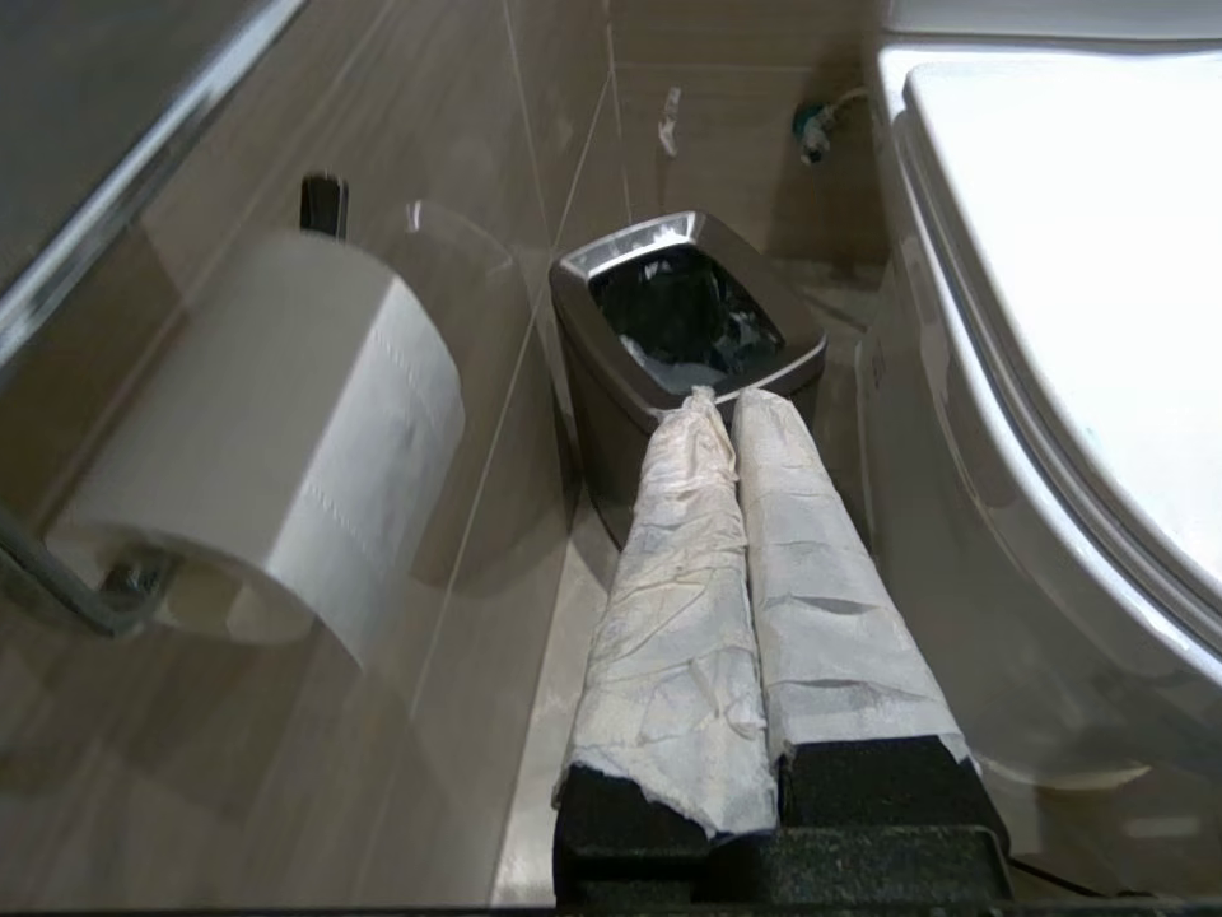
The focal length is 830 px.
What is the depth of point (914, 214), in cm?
54.2
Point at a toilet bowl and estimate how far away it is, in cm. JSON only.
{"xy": [1160, 373], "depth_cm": 39.8}
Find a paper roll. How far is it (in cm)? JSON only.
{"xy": [271, 462], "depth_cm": 20.0}
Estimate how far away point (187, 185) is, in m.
0.267
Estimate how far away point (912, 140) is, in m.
0.561
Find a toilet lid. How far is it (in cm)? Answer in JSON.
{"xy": [1193, 218], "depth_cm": 46.1}
